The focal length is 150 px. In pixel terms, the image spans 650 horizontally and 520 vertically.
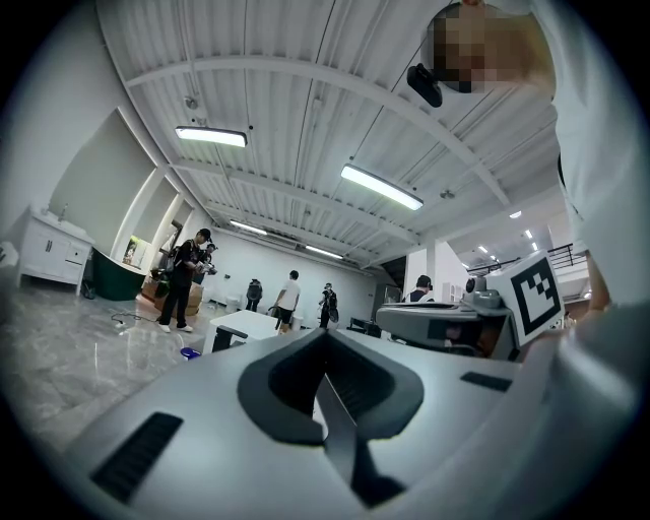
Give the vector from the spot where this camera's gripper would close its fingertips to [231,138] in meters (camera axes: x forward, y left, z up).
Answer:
(1.275, 1.120, 1.469)

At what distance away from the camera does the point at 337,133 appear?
4.941ft

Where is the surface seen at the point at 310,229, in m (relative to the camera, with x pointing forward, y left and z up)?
(4.155, 0.388, 0.773)

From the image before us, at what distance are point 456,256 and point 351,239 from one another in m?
3.24

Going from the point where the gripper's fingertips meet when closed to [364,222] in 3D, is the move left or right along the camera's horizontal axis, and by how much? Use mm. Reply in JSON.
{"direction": "right", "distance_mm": 744}

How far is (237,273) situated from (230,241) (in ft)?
3.56

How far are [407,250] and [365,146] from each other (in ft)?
8.35

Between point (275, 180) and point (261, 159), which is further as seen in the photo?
point (275, 180)

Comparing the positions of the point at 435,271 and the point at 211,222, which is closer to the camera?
the point at 435,271

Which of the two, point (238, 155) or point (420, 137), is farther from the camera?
point (238, 155)

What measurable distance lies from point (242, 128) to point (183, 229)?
329.4cm

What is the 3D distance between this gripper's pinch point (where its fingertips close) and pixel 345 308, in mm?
4850

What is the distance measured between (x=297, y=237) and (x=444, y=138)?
13.653 ft

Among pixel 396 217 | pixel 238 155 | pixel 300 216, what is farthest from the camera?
pixel 300 216

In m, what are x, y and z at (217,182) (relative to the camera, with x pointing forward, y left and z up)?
(2.812, 2.373, 1.670)

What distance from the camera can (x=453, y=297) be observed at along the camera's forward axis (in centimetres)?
336.3

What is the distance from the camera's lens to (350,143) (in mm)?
1603

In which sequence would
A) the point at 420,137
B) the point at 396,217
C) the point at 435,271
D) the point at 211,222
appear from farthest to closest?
1. the point at 211,222
2. the point at 396,217
3. the point at 435,271
4. the point at 420,137

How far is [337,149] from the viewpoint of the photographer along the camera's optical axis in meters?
1.73

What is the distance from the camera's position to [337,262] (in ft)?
15.77

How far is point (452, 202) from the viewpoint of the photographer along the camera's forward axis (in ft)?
6.40

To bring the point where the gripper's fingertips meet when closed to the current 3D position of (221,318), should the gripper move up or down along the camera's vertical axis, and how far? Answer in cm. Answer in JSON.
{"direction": "down", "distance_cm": 69.5}

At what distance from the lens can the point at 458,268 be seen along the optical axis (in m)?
3.70

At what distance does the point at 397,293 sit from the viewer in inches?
165.92

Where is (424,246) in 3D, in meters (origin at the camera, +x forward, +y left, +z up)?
(2.861, -2.076, 0.224)

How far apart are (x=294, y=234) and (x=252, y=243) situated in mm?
1543

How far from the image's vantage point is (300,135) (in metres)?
1.62
